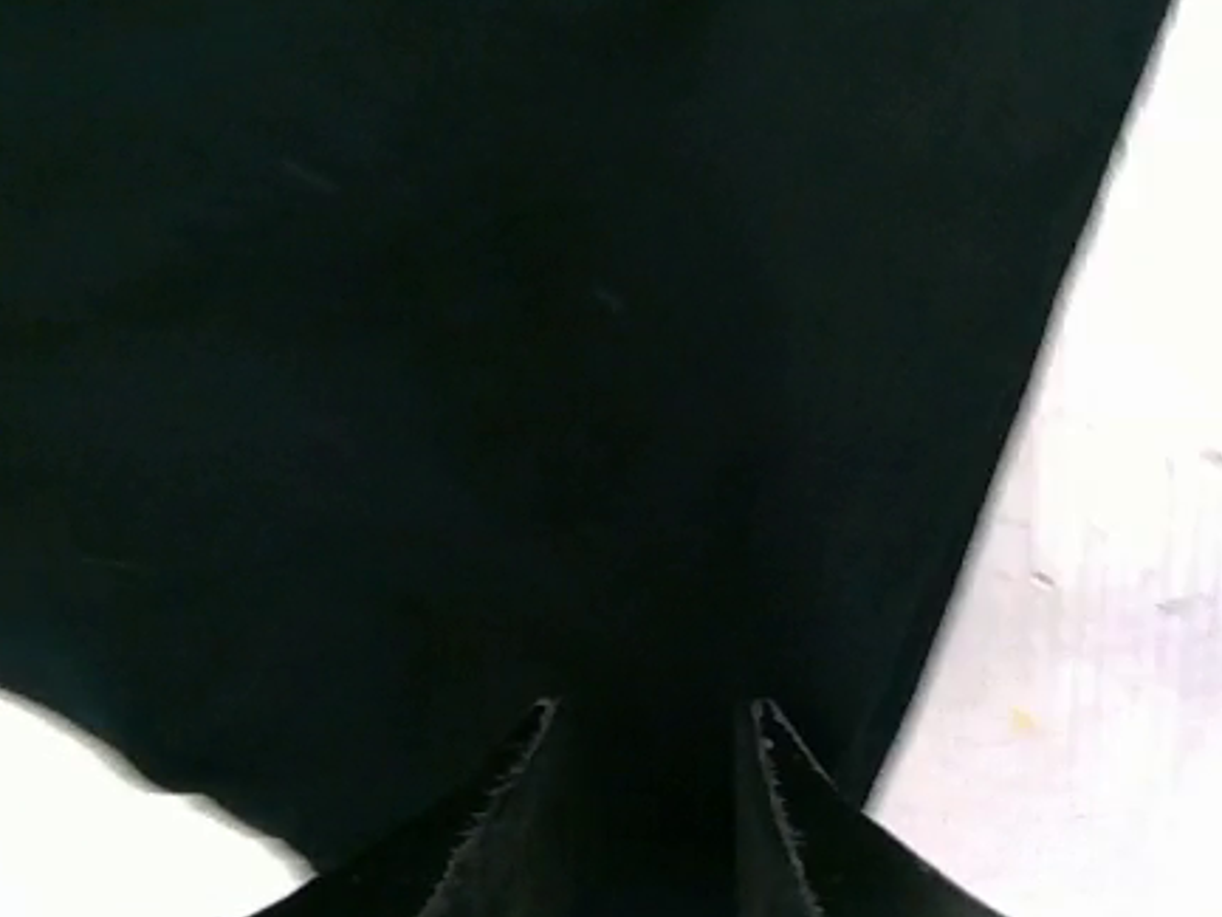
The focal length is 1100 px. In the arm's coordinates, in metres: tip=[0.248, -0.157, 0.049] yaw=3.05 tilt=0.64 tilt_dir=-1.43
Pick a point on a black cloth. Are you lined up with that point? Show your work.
Black cloth: pixel (393, 297)
Going straight down, the gripper lands at: (699, 643)
Gap right in the picture ≈ -0.048 m
Gap up in the picture ≈ 0.054 m
Picture right, in the arm's axes = (cos(yaw), sin(yaw)) = (cos(3.05), sin(3.05)) = (-0.996, 0.091)
Picture up, in the arm's axes = (-sin(yaw), cos(yaw)) = (-0.091, -0.996)
Move = gap right * picture right + gap up * picture up = -0.048 * (-0.996, 0.091) + 0.054 * (-0.091, -0.996) = (0.043, -0.058) m
New position = tip + move = (0.248, -0.157) + (0.043, -0.058) = (0.291, -0.215) m
Distance to move = sqrt(0.043^2 + (-0.058)^2) = 0.072 m
Lined up (within 0.02 m)? 0.072 >= 0.02, so no
